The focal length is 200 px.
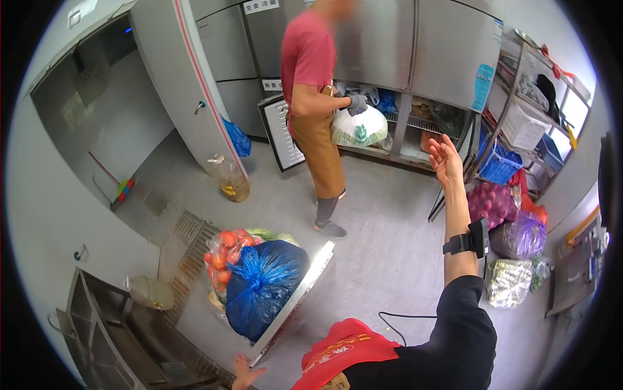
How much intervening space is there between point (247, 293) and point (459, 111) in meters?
1.981

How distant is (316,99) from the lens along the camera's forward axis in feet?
2.160

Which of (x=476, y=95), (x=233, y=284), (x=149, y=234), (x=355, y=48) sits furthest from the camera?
(x=149, y=234)

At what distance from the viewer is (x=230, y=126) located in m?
1.635

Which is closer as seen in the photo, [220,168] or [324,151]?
[324,151]

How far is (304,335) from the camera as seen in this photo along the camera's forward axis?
1.110 metres

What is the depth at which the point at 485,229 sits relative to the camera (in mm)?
256

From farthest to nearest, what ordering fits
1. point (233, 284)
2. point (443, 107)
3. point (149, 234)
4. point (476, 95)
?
point (149, 234)
point (443, 107)
point (476, 95)
point (233, 284)

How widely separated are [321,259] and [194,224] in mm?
1667

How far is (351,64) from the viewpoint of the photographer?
1580 millimetres

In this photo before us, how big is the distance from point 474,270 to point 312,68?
2.375 feet

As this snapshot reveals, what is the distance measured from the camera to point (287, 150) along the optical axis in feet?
5.559

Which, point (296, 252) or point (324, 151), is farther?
point (324, 151)

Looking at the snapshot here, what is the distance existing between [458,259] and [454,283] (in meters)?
0.058

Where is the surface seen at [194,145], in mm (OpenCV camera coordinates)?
(-1179, -384, 1766)

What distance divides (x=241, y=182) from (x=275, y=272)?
3.853 ft

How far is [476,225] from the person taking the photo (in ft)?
0.906

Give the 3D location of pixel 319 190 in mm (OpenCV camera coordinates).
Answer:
(54, 40, 1161)

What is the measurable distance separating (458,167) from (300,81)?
0.558 meters

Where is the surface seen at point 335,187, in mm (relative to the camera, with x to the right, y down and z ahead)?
(144, 23, 1125)

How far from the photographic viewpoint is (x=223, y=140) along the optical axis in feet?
4.989

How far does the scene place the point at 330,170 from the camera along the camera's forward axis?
1031mm

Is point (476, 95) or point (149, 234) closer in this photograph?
point (476, 95)
